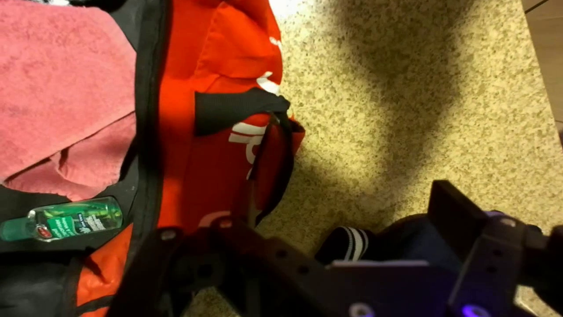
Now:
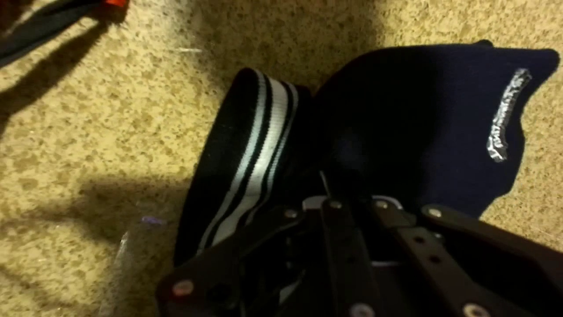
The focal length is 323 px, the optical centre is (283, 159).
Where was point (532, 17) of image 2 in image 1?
[524, 184]
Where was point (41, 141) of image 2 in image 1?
hidden
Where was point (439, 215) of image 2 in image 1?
on the gripper
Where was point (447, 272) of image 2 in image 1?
on the gripper
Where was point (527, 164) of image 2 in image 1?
hidden
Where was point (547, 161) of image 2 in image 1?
hidden
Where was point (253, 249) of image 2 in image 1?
on the gripper
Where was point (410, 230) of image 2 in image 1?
on the gripper
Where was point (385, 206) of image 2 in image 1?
on the gripper
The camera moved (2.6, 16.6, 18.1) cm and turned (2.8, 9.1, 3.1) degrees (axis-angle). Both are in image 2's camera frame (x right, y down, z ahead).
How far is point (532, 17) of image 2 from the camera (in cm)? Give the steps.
Match in image 1: (524, 184)
Lens distortion: small
Without the rotation = (524, 184) rotated by (-2.8, -9.1, -3.1) degrees = (454, 186)
Disparity in y = 186 - 17 = 169 px
Pixels from centre = 186 - 159 = 27 px
Depth = (focal length × move down - pixels from centre × move ahead) / disparity = (323 × 16.6 - 27 × 18.1) / 169 = (5361.8 - 488.7) / 169 = 4873.1 / 169 = 28.8 cm
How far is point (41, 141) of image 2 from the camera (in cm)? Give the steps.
Match in image 1: hidden, so can't triangulate
Depth ≈ 20.6 cm
